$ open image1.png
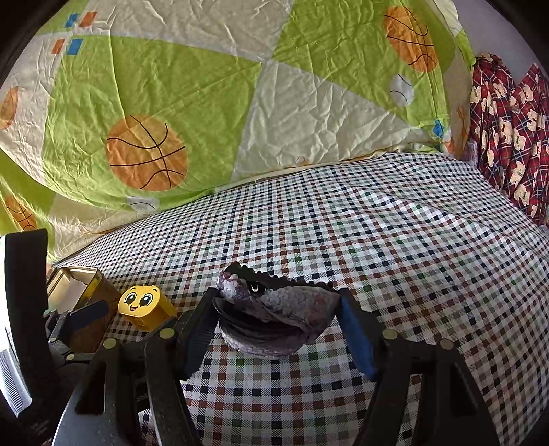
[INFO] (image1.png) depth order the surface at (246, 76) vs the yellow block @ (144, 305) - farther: The surface at (246, 76)
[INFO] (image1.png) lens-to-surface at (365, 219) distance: 9 inches
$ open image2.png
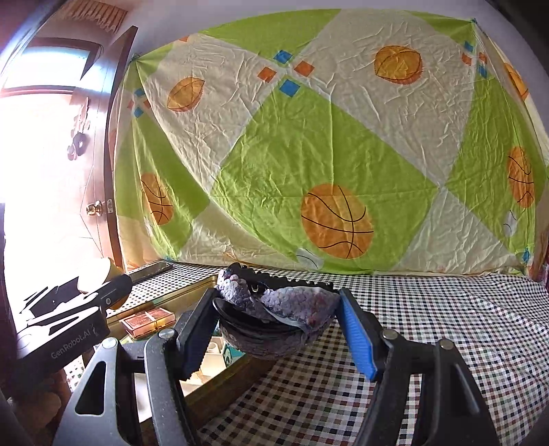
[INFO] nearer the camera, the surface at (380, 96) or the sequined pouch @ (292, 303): The sequined pouch @ (292, 303)
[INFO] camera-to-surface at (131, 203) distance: 24 inches
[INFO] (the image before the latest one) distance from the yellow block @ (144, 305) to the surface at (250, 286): 5 inches
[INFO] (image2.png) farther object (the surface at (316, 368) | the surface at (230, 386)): The surface at (316, 368)
